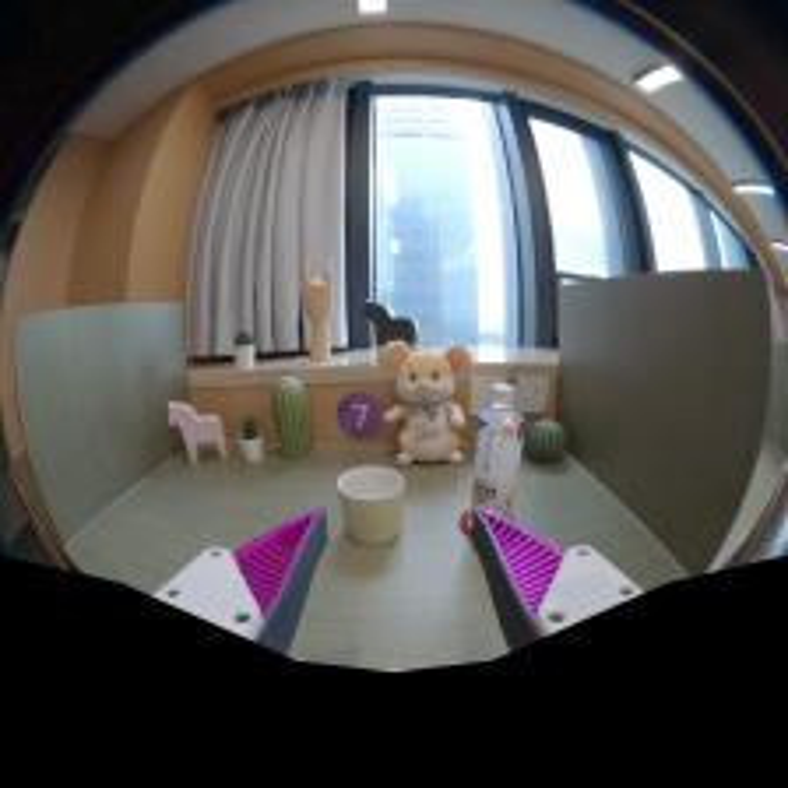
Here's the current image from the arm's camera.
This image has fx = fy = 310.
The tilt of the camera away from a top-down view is 76 degrees.
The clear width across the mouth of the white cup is 8.5 cm.
